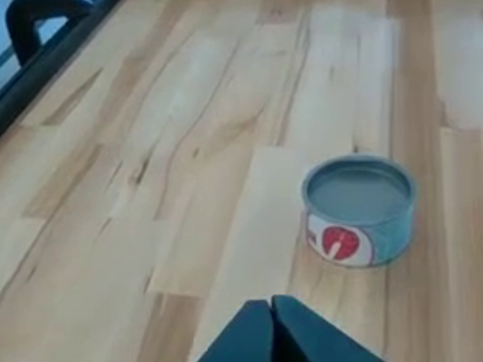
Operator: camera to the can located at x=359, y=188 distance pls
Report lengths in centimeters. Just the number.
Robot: 34.3
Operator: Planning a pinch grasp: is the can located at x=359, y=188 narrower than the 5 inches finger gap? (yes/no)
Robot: Yes.
